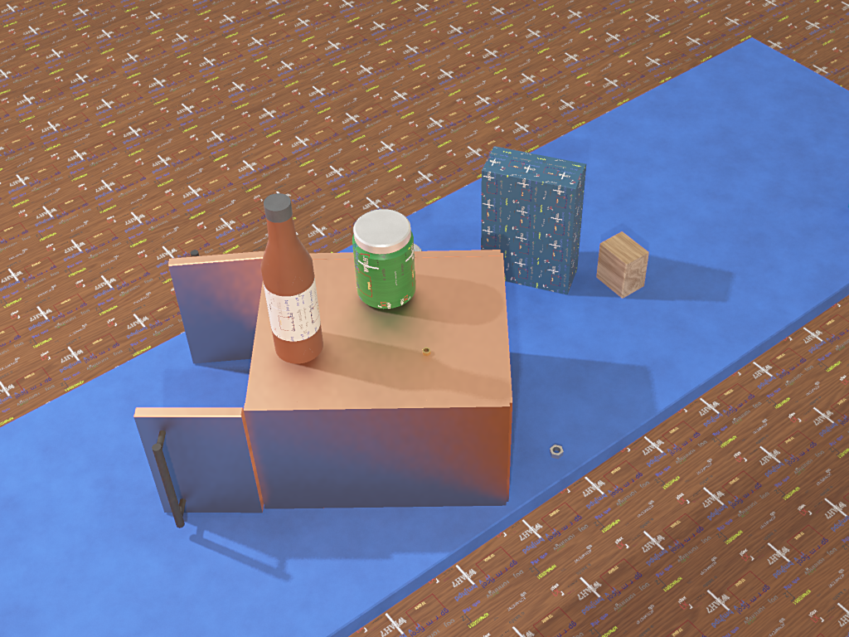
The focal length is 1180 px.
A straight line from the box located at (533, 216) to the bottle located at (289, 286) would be 0.5 m long.
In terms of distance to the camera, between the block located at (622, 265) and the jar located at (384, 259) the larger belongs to the block.
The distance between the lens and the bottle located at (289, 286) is 1.3 m.
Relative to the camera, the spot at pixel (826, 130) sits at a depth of 2.1 m.
